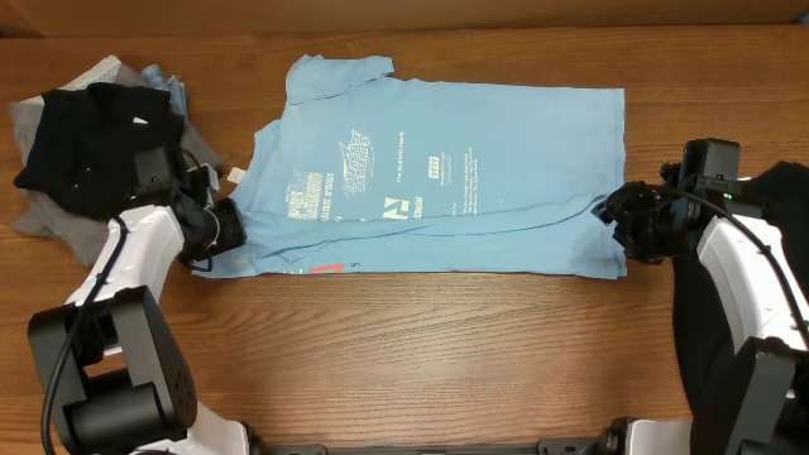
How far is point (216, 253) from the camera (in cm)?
82.0
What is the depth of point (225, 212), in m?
0.81
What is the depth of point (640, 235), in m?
0.76
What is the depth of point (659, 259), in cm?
78.0
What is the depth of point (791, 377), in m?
0.42
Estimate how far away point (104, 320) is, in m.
0.47
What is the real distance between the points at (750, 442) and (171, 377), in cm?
45.3
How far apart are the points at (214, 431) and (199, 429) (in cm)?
4.7
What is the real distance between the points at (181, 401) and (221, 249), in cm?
37.1
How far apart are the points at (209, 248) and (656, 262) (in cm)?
61.0
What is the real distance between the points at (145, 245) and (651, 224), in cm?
58.6
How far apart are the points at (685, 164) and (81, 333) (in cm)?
66.3
